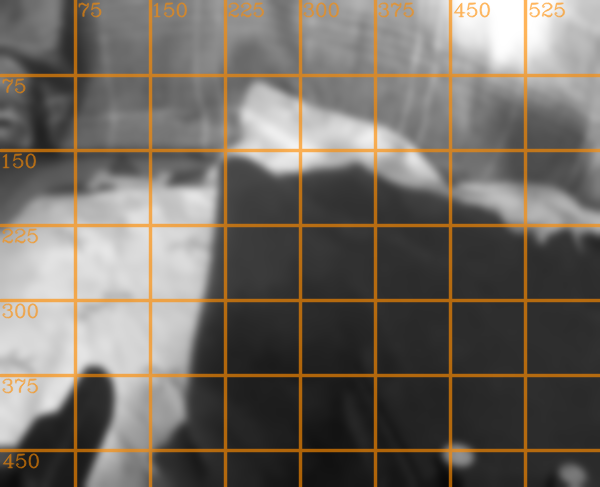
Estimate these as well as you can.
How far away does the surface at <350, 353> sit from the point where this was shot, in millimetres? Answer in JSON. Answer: {"estimate_mm": 145}
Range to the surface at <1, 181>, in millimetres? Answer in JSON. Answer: {"estimate_mm": 231}
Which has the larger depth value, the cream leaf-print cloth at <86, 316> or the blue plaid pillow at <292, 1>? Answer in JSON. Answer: {"estimate": "blue plaid pillow"}
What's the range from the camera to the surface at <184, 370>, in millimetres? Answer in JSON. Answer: {"estimate_mm": 148}
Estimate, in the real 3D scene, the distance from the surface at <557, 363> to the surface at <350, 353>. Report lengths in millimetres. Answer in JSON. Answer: {"estimate_mm": 105}
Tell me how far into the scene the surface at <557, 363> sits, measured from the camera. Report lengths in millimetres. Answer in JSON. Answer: {"estimate_mm": 163}
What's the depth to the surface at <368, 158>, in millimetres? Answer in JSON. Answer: {"estimate_mm": 267}
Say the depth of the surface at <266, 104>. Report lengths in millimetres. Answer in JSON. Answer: {"estimate_mm": 263}
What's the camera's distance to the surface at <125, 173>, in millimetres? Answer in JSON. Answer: {"estimate_mm": 270}
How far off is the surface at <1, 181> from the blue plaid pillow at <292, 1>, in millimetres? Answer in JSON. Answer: {"estimate_mm": 226}
